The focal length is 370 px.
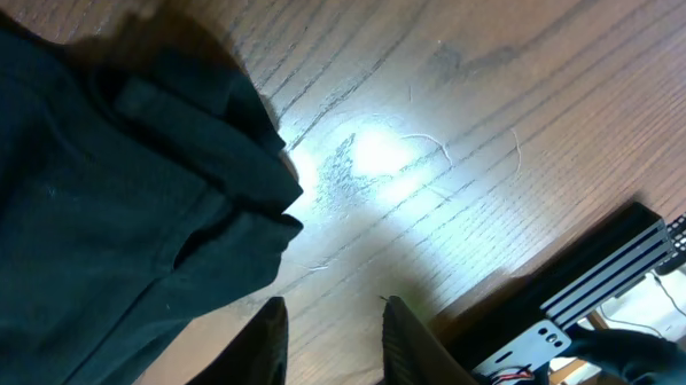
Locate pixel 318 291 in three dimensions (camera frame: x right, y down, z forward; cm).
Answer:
(-1.5, 6.1, 22.9)

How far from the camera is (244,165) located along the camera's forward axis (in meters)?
0.16

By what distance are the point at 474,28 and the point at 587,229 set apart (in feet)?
0.63

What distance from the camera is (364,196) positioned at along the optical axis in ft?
0.65

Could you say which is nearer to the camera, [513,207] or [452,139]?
[452,139]

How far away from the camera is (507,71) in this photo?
17.9 centimetres

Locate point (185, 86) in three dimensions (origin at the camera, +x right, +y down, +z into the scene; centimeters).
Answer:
(-5.8, -3.9, 13.5)

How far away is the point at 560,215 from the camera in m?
0.25

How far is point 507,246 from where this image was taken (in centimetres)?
25.7

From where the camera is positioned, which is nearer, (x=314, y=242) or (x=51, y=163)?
(x=51, y=163)

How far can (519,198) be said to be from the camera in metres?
0.23

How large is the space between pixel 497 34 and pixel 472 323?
22.5cm

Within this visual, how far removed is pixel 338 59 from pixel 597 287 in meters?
0.26

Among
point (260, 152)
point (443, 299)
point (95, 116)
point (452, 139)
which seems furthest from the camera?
point (443, 299)

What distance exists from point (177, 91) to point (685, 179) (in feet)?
1.11

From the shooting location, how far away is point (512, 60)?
0.17 meters

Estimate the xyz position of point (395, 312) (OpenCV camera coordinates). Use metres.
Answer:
(0.012, 0.028, 0.087)

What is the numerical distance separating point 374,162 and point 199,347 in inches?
6.23

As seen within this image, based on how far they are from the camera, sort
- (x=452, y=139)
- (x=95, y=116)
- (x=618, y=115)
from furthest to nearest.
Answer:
(x=618, y=115) → (x=452, y=139) → (x=95, y=116)

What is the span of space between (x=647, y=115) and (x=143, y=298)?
0.30 meters

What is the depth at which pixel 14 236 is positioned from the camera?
144 mm

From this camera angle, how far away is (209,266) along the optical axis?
0.17 metres

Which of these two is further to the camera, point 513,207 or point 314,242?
point 513,207
